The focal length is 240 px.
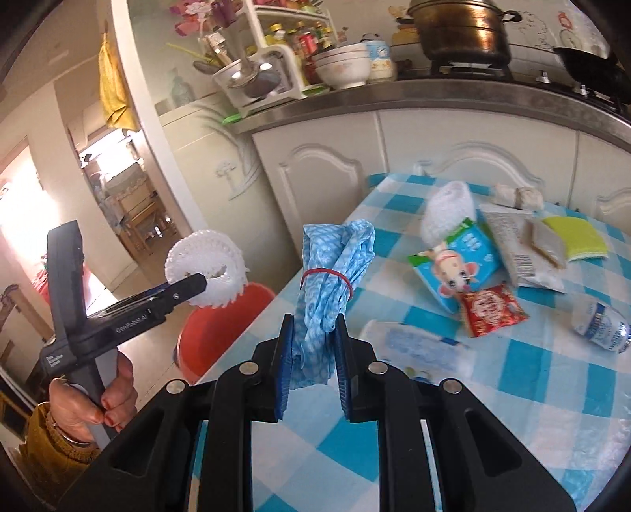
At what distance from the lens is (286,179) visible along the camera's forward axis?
0.700 m

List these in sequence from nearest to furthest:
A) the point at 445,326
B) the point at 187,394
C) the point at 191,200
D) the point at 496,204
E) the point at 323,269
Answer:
the point at 187,394, the point at 323,269, the point at 445,326, the point at 496,204, the point at 191,200

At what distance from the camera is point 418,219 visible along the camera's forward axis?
1.128 feet

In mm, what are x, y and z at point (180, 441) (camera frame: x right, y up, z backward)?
(-38, -51, -45)

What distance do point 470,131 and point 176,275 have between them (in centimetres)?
50.0

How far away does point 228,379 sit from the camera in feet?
0.225

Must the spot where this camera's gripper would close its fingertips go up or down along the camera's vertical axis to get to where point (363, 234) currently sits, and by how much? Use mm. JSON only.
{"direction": "up", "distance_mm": 52}

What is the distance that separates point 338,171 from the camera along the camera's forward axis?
0.576 meters

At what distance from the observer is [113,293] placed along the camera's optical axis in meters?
1.796

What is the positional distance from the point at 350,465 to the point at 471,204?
31.6 centimetres

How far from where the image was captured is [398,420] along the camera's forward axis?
52 mm

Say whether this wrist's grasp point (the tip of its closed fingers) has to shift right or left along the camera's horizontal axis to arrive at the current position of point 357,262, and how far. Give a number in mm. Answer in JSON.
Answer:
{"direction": "right", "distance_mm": 23}

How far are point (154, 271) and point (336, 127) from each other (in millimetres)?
2068

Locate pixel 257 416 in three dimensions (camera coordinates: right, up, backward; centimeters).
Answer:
(-1.9, -4.9, -6.4)

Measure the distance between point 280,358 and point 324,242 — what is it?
3.18 inches

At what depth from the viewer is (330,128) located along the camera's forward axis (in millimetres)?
501

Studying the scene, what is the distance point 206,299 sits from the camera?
224mm

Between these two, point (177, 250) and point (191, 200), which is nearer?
point (177, 250)

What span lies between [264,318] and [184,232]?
63.1cm

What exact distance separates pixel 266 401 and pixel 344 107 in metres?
0.529

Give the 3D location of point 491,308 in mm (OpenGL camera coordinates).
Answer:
(166, -46, -185)

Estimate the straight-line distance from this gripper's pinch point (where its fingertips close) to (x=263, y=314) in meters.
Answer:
0.168

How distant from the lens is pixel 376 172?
518mm

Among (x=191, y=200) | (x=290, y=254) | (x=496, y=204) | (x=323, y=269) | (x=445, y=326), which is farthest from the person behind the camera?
(x=290, y=254)

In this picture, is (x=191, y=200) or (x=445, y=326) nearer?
(x=445, y=326)

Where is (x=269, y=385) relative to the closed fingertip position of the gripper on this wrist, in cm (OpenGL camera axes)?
(-1.7, -0.5, 5.7)
